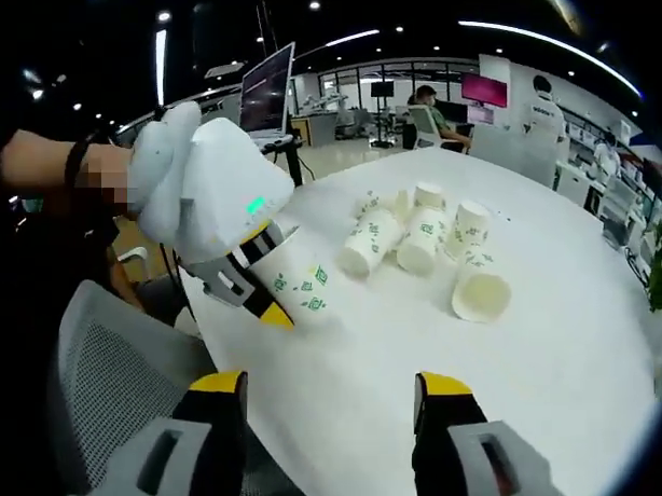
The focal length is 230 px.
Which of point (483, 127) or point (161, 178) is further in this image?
point (483, 127)

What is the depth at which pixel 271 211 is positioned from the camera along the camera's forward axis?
10.5 cm

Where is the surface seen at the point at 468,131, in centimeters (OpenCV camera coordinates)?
(230.7, -202.8, 293.6)

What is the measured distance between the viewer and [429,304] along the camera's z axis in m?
0.258

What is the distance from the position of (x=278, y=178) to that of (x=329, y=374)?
0.614ft

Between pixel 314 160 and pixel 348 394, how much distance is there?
3703 mm

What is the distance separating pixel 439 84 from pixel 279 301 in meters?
5.459

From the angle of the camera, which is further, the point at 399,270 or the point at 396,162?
the point at 396,162

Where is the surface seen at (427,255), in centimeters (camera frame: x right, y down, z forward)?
(12.2, 0.8, 26.7)

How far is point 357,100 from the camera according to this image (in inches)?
190.94

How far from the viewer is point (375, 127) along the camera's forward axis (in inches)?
183.84

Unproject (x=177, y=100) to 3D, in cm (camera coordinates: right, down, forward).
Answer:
(-361.8, -361.8, 359.7)

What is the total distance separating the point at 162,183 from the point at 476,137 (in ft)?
3.916

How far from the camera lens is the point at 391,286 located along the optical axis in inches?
11.44

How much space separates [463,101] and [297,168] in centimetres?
482.1

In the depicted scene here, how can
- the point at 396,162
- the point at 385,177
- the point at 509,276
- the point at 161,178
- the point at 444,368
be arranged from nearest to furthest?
1. the point at 161,178
2. the point at 444,368
3. the point at 509,276
4. the point at 385,177
5. the point at 396,162

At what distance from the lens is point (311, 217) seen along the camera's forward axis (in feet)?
1.527

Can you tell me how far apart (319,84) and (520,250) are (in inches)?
253.82

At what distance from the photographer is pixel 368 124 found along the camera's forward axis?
15.883 feet

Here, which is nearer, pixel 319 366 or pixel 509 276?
pixel 319 366

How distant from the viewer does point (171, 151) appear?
0.243ft

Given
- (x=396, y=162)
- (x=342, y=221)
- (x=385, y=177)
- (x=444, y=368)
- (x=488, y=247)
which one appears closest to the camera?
(x=444, y=368)

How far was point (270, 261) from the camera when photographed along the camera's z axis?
179 millimetres
